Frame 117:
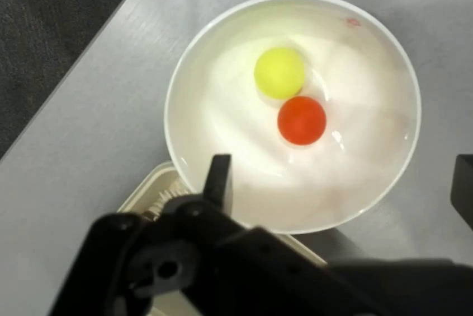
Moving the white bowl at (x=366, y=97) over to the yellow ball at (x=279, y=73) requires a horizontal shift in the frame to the left.
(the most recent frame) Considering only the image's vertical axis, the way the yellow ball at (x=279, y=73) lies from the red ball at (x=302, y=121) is up.
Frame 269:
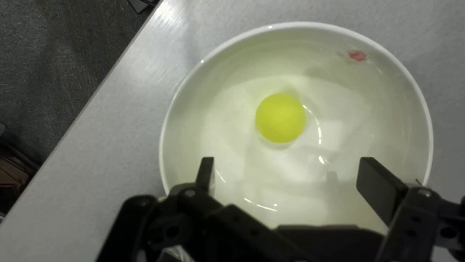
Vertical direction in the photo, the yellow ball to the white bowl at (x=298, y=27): up.
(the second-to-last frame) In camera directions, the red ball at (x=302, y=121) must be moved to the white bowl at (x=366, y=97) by 5.1 centimetres to the right, 1.8 centimetres up and 0.5 centimetres forward.
